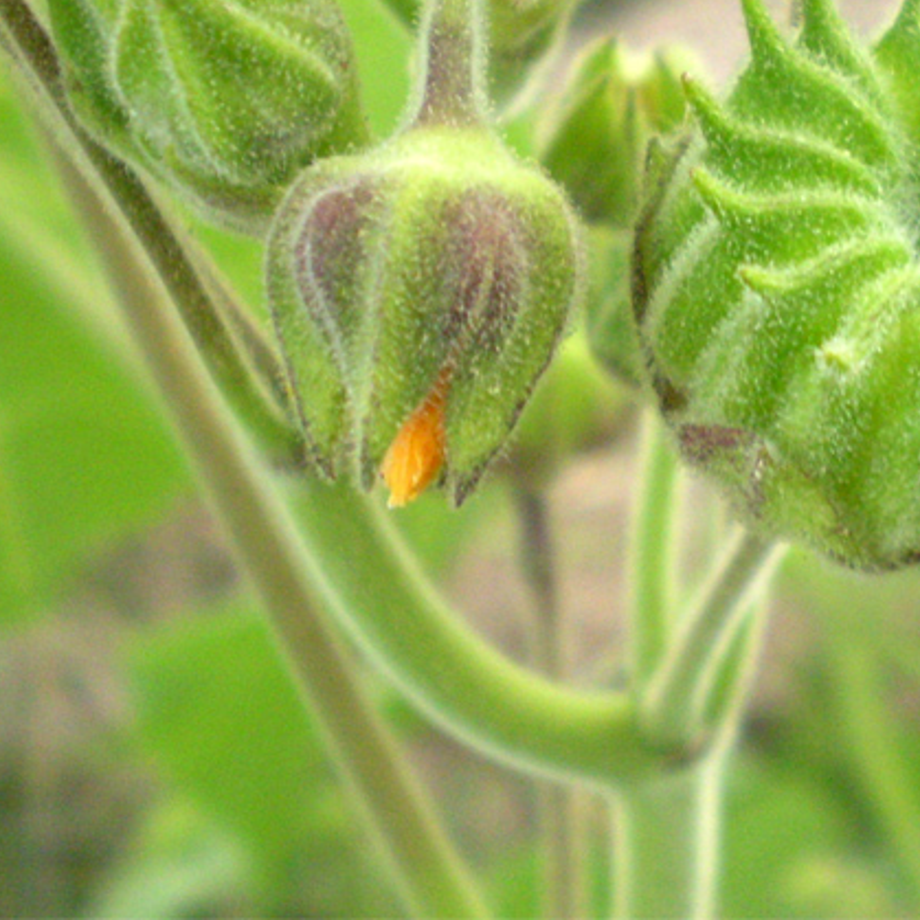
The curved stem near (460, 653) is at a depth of 0.10 m.
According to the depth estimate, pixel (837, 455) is 0.09 m from the camera.
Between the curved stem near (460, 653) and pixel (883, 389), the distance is 0.02 m.
